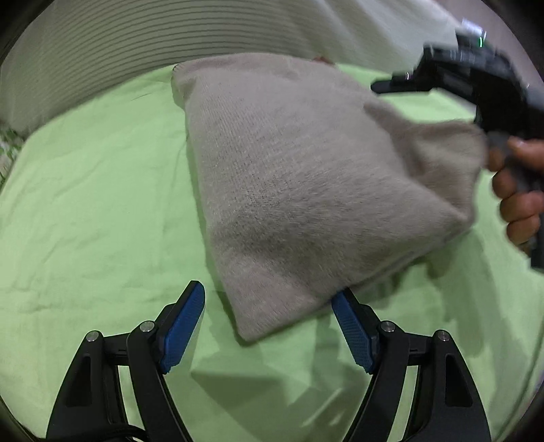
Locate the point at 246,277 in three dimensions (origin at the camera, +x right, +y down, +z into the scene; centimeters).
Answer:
(-1.0, 2.5, 10.5)

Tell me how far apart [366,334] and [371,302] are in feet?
0.24

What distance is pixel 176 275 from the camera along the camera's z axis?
130mm

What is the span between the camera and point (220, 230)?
0.11 metres

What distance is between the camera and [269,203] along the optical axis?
0.324 ft

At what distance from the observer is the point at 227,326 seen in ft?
0.39

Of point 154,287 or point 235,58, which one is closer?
point 154,287

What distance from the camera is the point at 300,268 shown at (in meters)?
0.10

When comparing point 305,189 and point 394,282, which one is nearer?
point 305,189

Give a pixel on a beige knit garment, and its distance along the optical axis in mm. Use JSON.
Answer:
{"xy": [306, 184], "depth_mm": 97}

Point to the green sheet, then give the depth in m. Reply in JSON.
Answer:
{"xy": [95, 218], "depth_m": 0.139}

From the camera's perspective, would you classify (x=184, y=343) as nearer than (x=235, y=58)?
Yes

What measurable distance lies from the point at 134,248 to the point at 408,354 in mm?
172

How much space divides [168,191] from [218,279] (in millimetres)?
83

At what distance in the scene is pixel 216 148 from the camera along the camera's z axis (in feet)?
0.41

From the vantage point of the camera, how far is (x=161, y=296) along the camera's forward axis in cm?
12.2

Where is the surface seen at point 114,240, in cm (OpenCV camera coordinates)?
(-11.9, 0.9, 13.4)

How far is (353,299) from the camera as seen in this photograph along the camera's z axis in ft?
0.31

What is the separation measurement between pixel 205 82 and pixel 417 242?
0.21 meters
